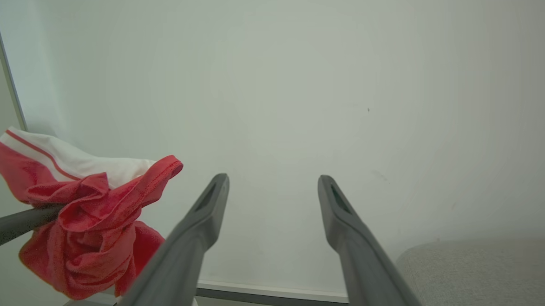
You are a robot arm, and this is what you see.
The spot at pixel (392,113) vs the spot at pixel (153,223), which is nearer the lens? spot at pixel (392,113)
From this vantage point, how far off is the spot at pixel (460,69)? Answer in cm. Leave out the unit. 45.7
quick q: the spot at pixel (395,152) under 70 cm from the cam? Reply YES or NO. YES.
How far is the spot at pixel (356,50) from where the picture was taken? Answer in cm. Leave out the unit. 50.9
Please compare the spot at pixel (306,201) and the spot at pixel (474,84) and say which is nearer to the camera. spot at pixel (474,84)
